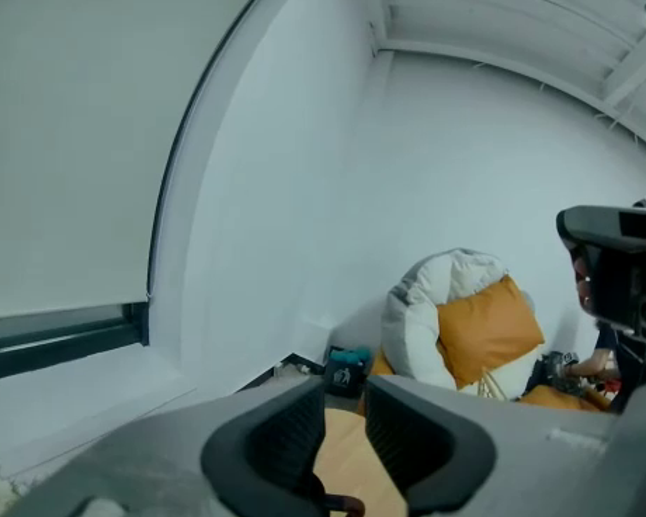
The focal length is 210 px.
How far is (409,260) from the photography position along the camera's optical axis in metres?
1.38

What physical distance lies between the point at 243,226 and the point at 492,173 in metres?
1.61

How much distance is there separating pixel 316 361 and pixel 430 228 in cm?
124.6

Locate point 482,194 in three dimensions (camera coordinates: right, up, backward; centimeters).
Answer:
(109.1, 45.3, -120.5)

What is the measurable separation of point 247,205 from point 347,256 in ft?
2.88

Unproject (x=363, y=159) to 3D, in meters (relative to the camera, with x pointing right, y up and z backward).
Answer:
(0.289, 0.739, -1.473)

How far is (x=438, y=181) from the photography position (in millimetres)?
1306

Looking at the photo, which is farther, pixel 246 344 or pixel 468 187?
pixel 468 187

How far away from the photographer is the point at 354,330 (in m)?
1.50

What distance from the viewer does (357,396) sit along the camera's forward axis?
4.136ft

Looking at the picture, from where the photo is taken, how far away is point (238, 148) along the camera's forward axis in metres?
0.67

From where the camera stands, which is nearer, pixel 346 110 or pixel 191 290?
pixel 191 290

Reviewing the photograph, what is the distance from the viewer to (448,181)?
1282 mm

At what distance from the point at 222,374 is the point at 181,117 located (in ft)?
3.53

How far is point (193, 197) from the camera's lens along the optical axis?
612 mm

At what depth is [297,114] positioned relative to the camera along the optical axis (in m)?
0.87

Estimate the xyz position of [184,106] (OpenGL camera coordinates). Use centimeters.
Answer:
(-50.5, 54.8, -60.4)

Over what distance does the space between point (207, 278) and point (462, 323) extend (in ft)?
3.44

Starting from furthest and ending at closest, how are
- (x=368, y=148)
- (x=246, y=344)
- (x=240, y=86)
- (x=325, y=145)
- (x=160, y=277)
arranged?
(x=368, y=148) > (x=325, y=145) > (x=246, y=344) > (x=160, y=277) > (x=240, y=86)

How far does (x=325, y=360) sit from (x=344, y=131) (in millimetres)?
1627

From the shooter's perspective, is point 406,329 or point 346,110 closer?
point 406,329

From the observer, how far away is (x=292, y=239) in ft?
3.80

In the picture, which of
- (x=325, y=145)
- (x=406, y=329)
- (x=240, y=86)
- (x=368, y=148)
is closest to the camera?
(x=240, y=86)
